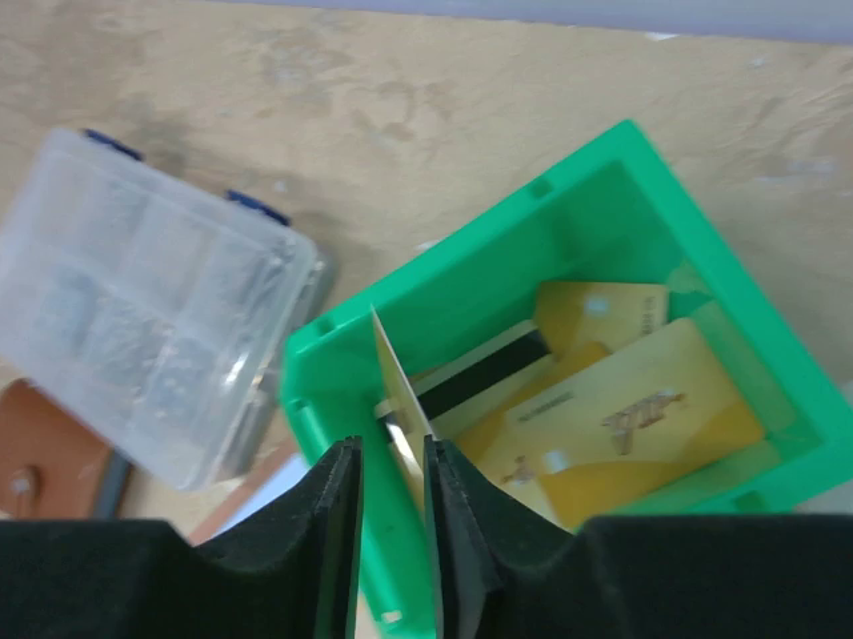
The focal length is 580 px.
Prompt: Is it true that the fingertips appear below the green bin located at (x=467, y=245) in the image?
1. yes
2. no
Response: 1.

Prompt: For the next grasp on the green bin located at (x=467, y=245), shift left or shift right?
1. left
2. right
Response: 2.

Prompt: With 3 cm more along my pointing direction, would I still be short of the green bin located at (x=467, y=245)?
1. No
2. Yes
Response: 2.

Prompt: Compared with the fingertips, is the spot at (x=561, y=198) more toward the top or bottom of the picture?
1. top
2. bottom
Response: 1.

